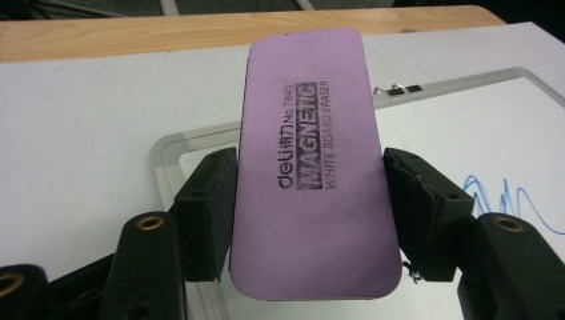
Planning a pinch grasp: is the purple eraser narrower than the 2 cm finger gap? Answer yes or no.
no

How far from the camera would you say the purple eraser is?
8.6 cm

